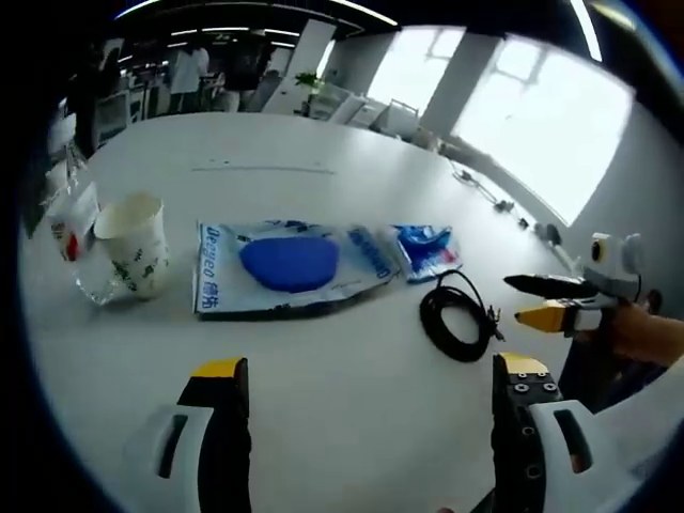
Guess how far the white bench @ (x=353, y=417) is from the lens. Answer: 14.9 centimetres
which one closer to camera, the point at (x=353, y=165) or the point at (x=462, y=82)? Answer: the point at (x=353, y=165)
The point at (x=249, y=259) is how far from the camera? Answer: 20.8 centimetres
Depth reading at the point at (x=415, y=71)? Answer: 253.6 centimetres
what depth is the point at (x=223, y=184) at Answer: 30.0 centimetres
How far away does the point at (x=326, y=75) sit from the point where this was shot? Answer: 379.3 centimetres
